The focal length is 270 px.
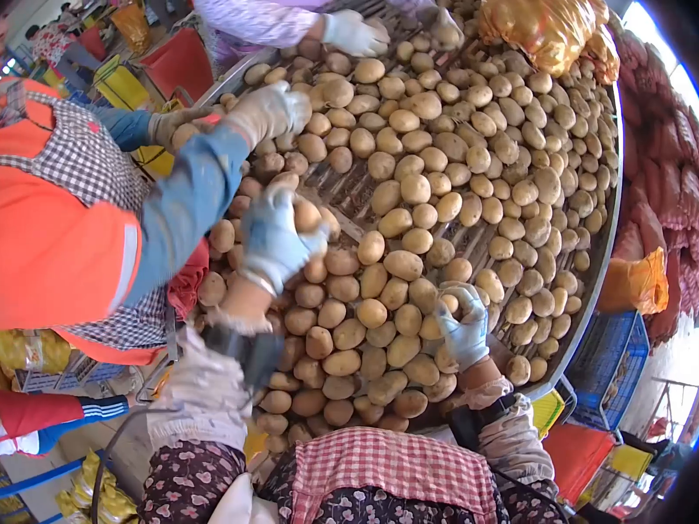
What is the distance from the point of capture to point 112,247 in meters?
0.167

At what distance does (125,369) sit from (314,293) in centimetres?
146.0

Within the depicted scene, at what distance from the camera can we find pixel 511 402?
11.77 inches

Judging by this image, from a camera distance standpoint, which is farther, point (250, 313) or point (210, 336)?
point (250, 313)

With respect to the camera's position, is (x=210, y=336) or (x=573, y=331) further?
(x=573, y=331)

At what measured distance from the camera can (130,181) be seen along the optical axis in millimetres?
297

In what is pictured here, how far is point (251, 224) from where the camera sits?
32.6cm

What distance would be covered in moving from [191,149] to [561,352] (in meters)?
0.704

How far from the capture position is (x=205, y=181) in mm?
250

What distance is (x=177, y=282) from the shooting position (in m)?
0.365

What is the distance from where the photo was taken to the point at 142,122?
0.330 meters

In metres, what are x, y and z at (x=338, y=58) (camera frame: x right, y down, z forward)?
(-0.011, -0.437, 0.453)

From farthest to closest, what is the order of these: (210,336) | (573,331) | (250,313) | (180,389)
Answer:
(573,331), (250,313), (210,336), (180,389)

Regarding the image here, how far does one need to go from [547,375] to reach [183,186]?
675mm

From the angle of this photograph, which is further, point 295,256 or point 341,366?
point 341,366

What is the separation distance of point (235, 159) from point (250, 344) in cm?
21.9

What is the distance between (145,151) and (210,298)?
1.950ft

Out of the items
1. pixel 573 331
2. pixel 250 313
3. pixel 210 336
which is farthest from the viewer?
pixel 573 331

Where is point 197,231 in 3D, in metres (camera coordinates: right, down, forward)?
(-0.162, -0.034, 0.252)

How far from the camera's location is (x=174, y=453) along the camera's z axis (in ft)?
0.499

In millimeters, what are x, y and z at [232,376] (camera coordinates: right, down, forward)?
(-133, 133, 269)

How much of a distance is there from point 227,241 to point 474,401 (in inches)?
18.11

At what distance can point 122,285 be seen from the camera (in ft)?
0.590
